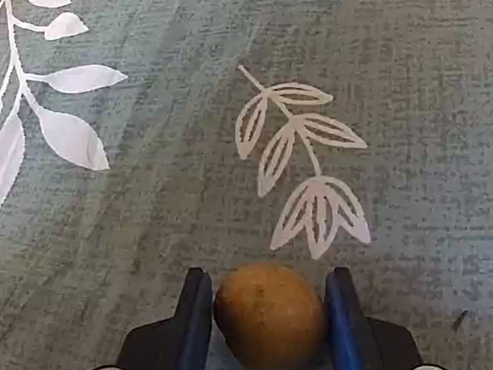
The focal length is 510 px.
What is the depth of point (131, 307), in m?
0.137
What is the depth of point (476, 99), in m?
0.150
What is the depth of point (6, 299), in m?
0.146
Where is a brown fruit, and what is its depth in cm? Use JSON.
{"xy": [272, 317], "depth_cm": 10.7}
